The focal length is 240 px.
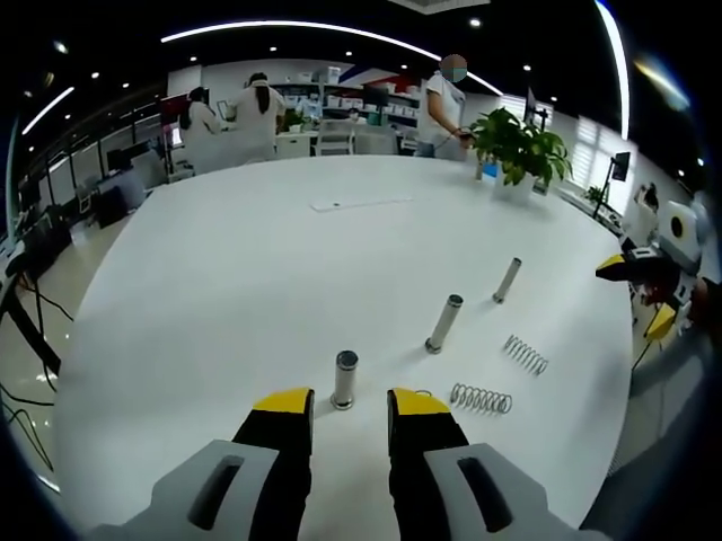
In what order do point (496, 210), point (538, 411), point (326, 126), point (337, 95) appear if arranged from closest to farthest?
point (538, 411) → point (496, 210) → point (326, 126) → point (337, 95)

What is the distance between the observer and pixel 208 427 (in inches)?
4.80

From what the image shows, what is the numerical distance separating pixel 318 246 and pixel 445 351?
0.211 meters

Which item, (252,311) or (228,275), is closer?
(252,311)

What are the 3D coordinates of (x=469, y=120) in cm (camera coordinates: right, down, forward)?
(287.1, -402.8, 446.1)

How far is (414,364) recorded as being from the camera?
0.604ft

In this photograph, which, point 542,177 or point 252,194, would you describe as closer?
point 252,194

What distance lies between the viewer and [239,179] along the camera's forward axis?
61.2 centimetres

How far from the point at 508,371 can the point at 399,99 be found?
20.348ft

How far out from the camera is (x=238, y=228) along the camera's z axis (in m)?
0.356

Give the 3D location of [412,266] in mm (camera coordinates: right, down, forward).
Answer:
(73, -18, 298)

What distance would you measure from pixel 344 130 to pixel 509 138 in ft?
7.937

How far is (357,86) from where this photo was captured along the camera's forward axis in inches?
160.59

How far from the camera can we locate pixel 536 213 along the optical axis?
24.83 inches

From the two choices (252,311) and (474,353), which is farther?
(252,311)

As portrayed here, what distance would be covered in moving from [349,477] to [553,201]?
158.4 centimetres

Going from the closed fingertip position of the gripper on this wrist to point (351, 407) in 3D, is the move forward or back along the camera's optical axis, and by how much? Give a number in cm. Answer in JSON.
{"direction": "forward", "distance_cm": 3.7}

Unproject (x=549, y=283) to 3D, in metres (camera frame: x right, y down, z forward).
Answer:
(0.319, 0.005, 0.295)

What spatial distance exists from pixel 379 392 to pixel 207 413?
0.132 m

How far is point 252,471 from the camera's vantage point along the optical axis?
0.047m

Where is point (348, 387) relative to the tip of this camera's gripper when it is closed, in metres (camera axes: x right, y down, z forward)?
(-0.008, 0.005, 0.018)

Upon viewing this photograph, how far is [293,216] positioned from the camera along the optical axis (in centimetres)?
39.4

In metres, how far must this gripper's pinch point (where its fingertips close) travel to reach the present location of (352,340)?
0.086

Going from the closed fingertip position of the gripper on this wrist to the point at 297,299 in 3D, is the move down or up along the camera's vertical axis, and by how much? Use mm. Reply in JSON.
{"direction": "up", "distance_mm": 40}

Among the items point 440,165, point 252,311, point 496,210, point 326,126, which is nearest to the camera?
point 252,311

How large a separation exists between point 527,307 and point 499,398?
0.152m

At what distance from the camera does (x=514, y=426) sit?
0.132 metres
